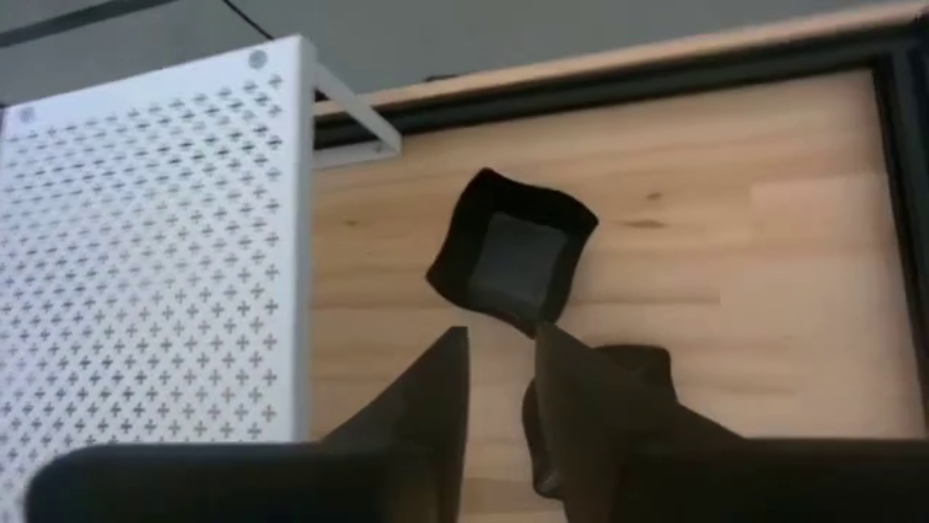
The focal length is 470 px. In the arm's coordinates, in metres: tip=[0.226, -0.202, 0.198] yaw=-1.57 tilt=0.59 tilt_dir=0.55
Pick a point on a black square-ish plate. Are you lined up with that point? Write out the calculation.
Black square-ish plate: at (501, 270)
Spot straight below the gripper: (582, 335)
Error right in the picture ≈ -0.053 m
Error up in the picture ≈ 0.043 m
Picture right, in the arm's axes = (cos(yaw), sin(yaw)) = (cos(-1.57), sin(-1.57)) = (0.001, -1.000)
Picture up, in the arm's axes = (-sin(yaw), cos(yaw)) = (1.000, 0.001)
Move = error right * picture right + error up * picture up = -0.053 * (0.001, -1.000) + 0.043 * (1.000, 0.001) = (0.043, 0.053) m
Goal = tip + move = (0.226, -0.202) + (0.043, 0.053) = (0.269, -0.149) m
Length of the move = sqrt(0.043^2 + 0.053^2) = 0.068 m
Lined up (within 0.02 m)? 0.068 >= 0.02, so no
